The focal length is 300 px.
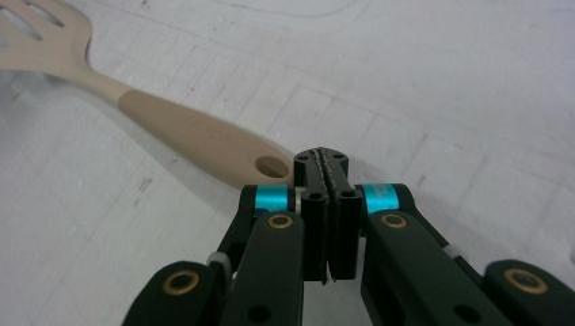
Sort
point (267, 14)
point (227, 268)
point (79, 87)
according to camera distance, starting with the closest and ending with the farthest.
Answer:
point (227, 268), point (267, 14), point (79, 87)

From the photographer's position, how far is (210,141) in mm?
121

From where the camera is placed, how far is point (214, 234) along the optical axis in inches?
4.88

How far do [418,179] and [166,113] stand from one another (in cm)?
12.0

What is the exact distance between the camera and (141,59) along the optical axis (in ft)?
0.62

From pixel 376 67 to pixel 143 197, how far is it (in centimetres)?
12.6

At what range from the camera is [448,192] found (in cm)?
9.6

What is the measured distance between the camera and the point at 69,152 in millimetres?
185

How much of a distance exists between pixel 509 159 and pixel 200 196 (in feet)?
0.39

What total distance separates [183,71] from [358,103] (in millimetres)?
105

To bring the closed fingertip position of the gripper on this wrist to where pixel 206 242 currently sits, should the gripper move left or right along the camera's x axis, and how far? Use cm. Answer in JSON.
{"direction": "left", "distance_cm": 4.3}

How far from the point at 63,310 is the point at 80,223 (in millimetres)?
42

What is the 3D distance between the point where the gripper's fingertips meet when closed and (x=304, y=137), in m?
0.02

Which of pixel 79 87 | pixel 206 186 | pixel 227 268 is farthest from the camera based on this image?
pixel 79 87

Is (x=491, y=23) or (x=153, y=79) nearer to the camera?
(x=491, y=23)

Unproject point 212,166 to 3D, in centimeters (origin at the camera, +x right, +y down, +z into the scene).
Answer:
(-2.9, 0.2, 11.4)

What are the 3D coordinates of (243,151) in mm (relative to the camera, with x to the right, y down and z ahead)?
(-16, -4, 105)

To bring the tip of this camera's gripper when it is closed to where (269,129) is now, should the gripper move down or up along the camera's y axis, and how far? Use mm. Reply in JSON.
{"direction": "up", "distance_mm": 21}

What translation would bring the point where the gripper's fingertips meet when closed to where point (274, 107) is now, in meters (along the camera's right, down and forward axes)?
(-0.015, -0.031, 0.022)

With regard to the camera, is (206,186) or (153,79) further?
(153,79)

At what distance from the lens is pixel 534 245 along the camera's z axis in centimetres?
8.3

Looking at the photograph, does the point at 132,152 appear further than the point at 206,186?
Yes

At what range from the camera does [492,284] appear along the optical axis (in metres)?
0.05

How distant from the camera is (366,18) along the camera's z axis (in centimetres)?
13.2

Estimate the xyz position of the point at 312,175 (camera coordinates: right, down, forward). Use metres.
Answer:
(0.007, 0.004, 0.084)

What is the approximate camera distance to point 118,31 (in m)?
0.21

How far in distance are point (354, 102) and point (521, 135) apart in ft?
0.18
